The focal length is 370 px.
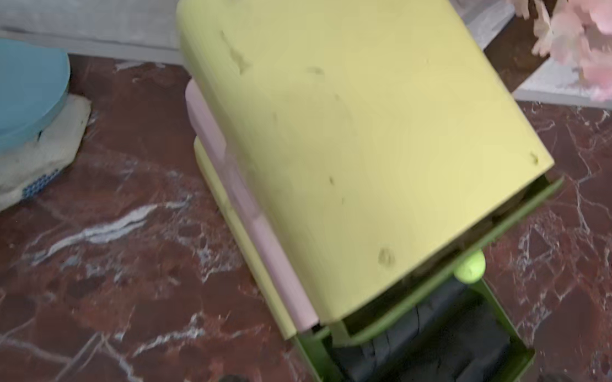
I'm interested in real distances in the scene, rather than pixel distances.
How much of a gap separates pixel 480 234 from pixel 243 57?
0.167m

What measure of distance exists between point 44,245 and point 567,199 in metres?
0.640

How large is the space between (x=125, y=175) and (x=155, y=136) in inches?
1.89

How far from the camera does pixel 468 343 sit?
13.43 inches

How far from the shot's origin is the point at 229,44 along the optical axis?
0.217 meters

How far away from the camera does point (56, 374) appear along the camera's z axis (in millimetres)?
351

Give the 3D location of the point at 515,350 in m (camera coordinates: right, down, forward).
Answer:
(0.220, 0.159, 0.353)

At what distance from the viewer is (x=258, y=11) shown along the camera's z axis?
22.5cm

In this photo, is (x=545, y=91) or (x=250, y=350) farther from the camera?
(x=545, y=91)

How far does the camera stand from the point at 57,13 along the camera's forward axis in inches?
18.40

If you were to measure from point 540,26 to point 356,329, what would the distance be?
236 mm

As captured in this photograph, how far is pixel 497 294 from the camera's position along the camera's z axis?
428 mm

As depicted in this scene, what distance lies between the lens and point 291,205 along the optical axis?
0.650ft

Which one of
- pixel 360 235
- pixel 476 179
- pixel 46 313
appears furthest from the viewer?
pixel 46 313

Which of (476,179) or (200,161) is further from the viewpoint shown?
(200,161)

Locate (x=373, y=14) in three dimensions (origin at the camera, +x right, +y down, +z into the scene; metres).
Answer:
(0.047, -0.112, 0.243)

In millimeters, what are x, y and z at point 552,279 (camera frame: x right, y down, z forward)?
(337, 116, 448)

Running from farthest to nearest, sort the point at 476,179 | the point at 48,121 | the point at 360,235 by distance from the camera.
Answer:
the point at 48,121 → the point at 476,179 → the point at 360,235

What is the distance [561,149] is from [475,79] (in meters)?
0.434

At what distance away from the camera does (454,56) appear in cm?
24.5

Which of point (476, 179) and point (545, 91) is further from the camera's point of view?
point (545, 91)

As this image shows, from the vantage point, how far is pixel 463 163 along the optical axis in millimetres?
215

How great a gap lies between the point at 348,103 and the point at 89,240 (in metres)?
0.294
